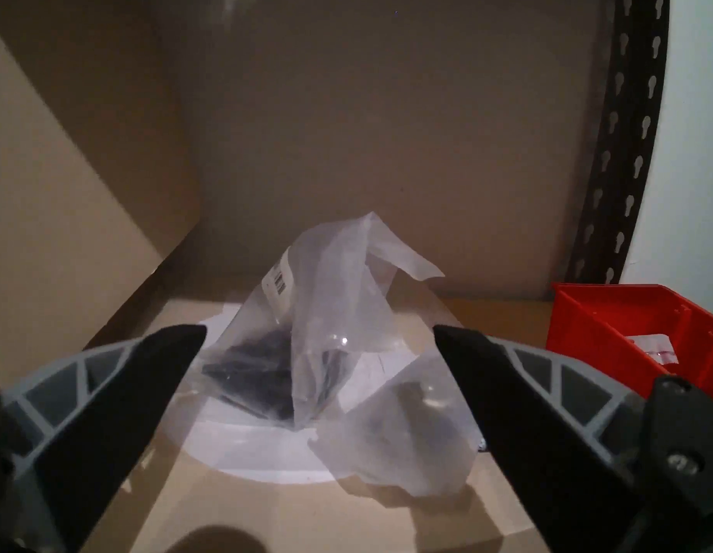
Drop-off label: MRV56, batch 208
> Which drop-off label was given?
MRV56
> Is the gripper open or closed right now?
Open
> does the camera sit more than 24 centimeters from the flatter bag at (x=397, y=439)
Write 1 for yes and 0 for no.
0
> how far away is the spot at (x=604, y=467) from the camera in this shot
[centimeters] Roughly is fine.
Close to 6 centimeters.
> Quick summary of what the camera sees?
Two translucent plastic bags, one holding something dark, sit on a white sheet on a tan surface between the gripper fingers, with a red bin off to the right.
> How far is the point at (x=258, y=531) from where the picture was taken (centimeters)? Roughly is fine.
The depth is 11 centimeters.
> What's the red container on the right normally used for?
It's for storing and sorting small parts or items.
